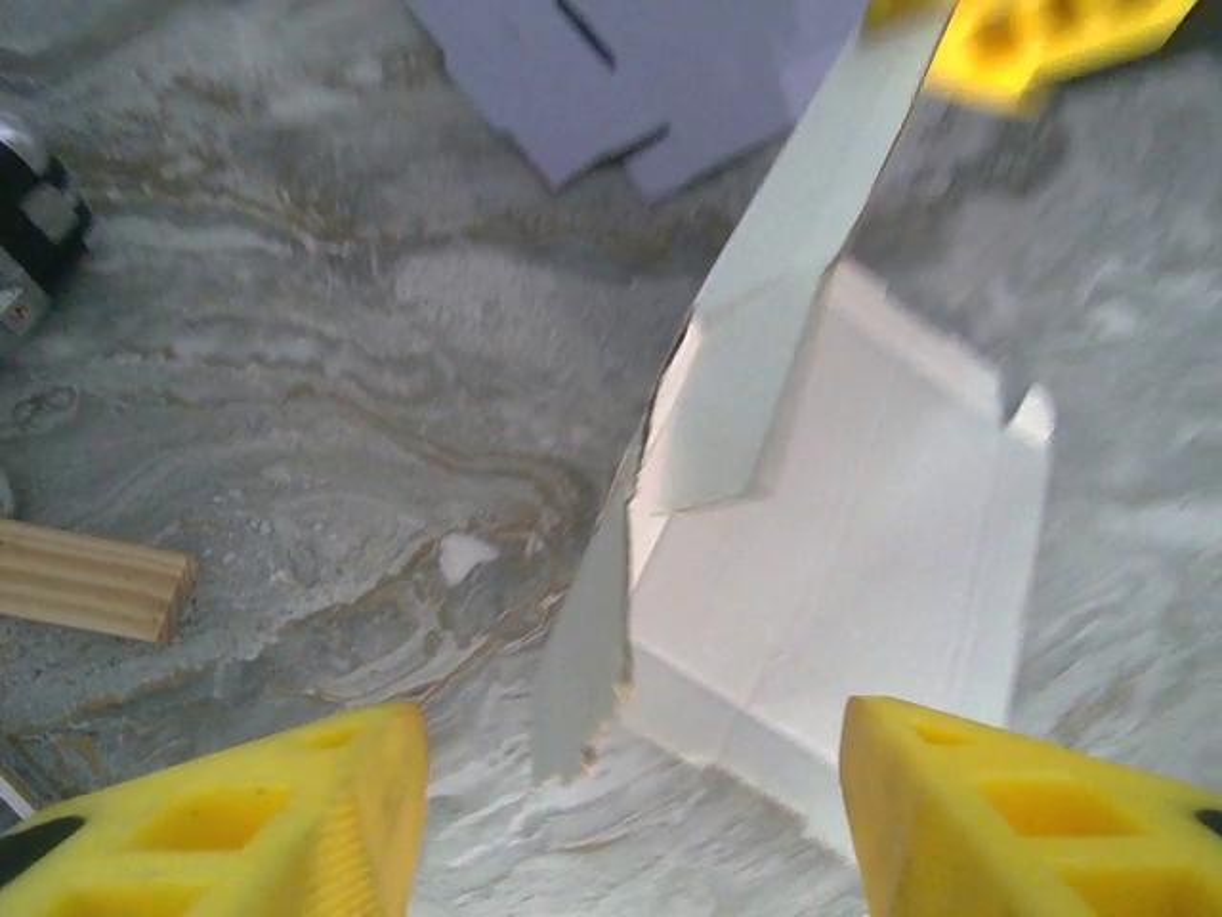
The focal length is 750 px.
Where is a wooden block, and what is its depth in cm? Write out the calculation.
Position in the image: (62, 577)
Edge pixels: (83, 628), (99, 540)
Size in pixels = √((99 − 83)² + (628 − 540)²) = 89 px
True size ≈ 2.9 cm
Depth = focal length × true size / size in pixels = 750 × 2.9 / 89 = 24.4 cm
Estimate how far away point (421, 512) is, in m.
0.287
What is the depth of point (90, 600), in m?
0.240
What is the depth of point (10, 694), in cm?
23.9
